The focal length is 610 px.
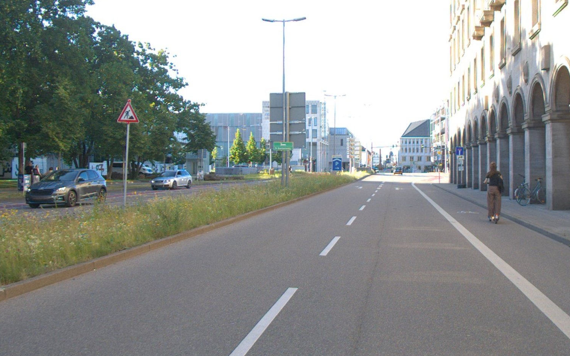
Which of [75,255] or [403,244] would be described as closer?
[75,255]

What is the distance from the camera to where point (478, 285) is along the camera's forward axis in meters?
8.16

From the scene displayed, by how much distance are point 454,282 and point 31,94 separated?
43.0 meters

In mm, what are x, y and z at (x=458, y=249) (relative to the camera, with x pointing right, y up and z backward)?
(3334, -1312, -11791)

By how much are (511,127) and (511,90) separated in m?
1.73

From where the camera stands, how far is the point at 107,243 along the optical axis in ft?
33.0

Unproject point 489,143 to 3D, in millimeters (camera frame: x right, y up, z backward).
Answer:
(11980, 1924, -35615)

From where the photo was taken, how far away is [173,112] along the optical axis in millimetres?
66369

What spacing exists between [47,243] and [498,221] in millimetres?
13305

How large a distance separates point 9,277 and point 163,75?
203ft

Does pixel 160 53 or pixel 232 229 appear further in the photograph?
pixel 160 53

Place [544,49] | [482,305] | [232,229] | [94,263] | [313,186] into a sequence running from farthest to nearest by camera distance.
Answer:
1. [313,186]
2. [544,49]
3. [232,229]
4. [94,263]
5. [482,305]

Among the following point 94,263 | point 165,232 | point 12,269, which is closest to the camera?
point 12,269

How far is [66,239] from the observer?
8.85 m

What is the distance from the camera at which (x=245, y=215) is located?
1741 cm

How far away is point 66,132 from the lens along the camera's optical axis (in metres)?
40.8

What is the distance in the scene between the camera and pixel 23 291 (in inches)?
278

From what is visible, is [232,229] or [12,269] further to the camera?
[232,229]

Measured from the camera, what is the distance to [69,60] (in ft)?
157

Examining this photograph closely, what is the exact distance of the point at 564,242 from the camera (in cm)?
1315

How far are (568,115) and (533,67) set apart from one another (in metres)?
3.72

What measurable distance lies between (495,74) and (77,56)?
105 ft

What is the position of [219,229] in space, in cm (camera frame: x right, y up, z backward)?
(-150, -113, -1423)
